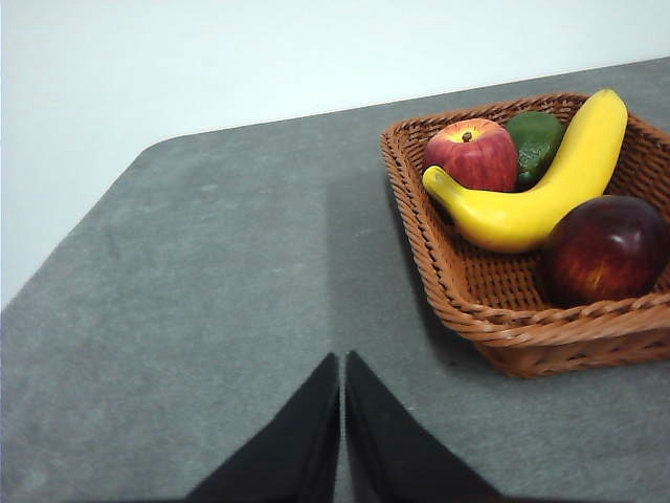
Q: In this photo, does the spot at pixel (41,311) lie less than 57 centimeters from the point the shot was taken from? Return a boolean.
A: true
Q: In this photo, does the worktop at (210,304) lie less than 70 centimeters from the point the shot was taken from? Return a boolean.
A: true
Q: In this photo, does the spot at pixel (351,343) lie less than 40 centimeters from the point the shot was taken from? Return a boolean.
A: true
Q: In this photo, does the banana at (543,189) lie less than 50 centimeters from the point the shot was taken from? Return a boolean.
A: true
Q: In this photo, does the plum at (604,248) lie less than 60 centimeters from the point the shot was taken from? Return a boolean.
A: true
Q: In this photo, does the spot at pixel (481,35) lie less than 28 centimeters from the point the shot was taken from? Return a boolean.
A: false
